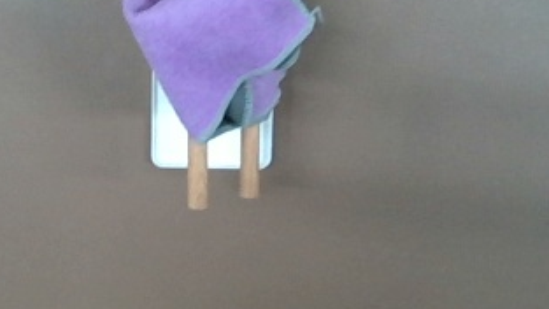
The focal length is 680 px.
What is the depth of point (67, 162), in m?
0.615
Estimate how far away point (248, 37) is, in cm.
42.8
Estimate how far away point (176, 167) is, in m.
0.613
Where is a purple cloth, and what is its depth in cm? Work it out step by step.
Pixel: (221, 27)
Opposite edges: (151, 66), (317, 15)
Size in pixels = sqrt((317 - 151)^2 + (66 - 15)^2) = 174 px
Actual size ≈ 11.2 cm
Depth = focal length * actual size / size in pixels = 680 * 11.2 / 174 = 43.8 cm
